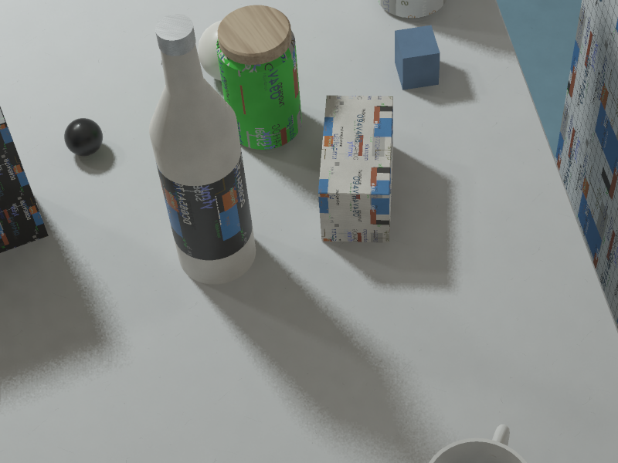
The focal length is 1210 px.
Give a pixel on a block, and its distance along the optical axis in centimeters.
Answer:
[416,57], 127.5 centimeters

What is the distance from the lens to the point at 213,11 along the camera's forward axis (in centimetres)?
140.1

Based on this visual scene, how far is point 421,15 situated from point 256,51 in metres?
0.282

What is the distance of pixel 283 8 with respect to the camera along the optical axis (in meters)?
1.399

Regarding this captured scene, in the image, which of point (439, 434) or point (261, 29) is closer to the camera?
point (439, 434)

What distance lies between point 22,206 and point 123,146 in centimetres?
15.5

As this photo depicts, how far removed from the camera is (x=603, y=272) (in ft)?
6.814

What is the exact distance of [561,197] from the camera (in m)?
1.211

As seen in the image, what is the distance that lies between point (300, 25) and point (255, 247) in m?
0.320

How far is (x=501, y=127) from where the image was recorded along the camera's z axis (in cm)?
127.1

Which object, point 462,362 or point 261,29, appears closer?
point 462,362

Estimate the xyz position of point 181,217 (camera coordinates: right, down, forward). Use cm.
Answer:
(-11.5, -1.3, 109.4)

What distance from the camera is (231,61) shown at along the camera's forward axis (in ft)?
3.860

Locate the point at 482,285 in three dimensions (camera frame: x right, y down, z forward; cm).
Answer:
(16.5, 5.1, 115.3)

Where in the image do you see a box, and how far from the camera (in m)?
[356,169], 1.148 m

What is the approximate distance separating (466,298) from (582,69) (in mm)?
984

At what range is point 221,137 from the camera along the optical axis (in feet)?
3.357

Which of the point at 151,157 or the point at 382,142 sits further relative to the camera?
the point at 151,157

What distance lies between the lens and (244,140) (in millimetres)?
1258
